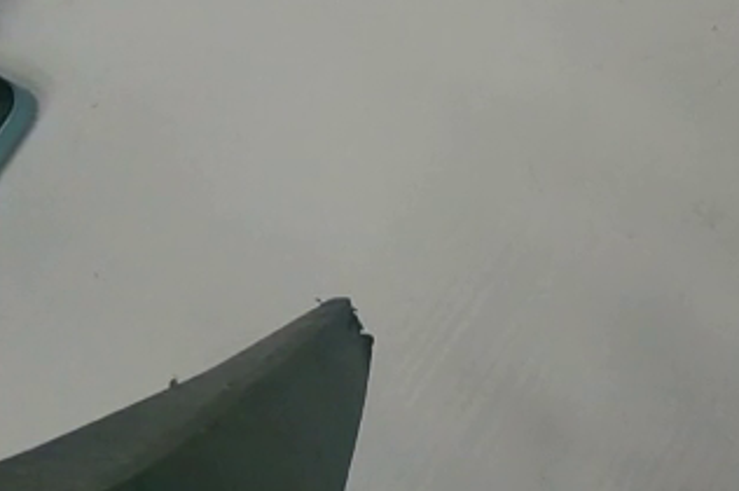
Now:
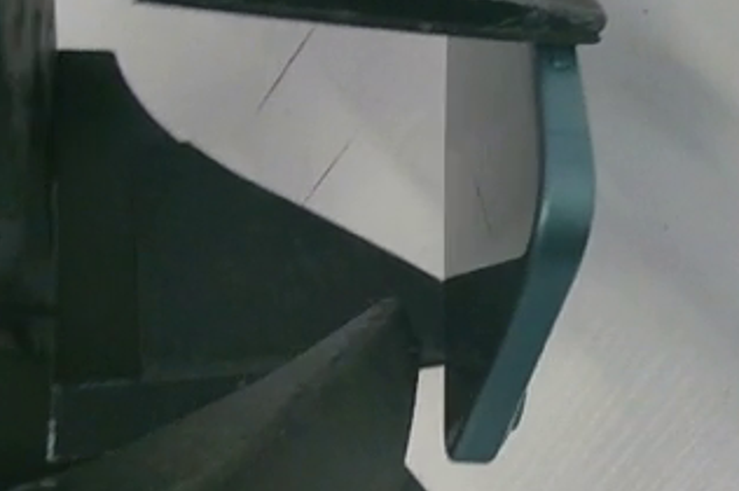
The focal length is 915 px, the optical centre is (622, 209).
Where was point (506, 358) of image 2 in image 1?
moved
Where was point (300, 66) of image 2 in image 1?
out of view
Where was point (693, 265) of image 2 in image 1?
[118, 299]
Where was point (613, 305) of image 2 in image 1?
[48, 340]
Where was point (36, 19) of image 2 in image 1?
out of view
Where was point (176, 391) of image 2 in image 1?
out of view
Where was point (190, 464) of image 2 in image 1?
on the gripper
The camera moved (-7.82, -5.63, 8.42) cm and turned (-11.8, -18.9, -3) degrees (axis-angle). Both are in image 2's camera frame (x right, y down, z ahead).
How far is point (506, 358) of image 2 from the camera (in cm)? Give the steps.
Same point in image 1: it moved, so can't triangulate
Depth ≈ 14.0 cm
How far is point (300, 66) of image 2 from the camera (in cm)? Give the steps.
Same point in image 1: out of view, so can't triangulate
Depth ≈ 31.3 cm
